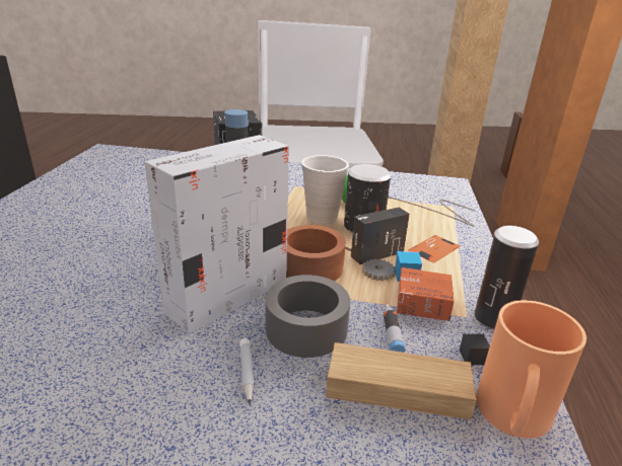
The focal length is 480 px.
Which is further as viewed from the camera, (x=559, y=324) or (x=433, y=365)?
(x=433, y=365)

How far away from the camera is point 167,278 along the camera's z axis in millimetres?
585

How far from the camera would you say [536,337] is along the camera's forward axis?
503 mm

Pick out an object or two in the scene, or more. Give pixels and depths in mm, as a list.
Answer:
- card (434,248): 806 mm
- marker (393,330): 587 mm
- block (401,381): 495 mm
- box (218,226): 566 mm

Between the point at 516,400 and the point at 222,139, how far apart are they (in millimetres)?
526

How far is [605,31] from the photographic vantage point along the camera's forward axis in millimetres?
1476

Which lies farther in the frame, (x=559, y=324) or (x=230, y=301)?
(x=230, y=301)

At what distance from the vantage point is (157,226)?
559mm

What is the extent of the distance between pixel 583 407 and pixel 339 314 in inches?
43.14

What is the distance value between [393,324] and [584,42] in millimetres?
1408

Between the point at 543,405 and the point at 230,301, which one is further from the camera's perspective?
the point at 230,301

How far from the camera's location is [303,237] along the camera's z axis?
0.756m

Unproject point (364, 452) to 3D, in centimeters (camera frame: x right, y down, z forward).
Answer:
(5.2, 21.0, 45.5)

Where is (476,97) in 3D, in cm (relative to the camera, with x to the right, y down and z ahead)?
(78.6, -64.4, 222.3)

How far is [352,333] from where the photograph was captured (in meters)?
0.606

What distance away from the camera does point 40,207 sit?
2.895ft

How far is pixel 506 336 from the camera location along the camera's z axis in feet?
1.462

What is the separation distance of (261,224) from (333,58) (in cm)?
138.7
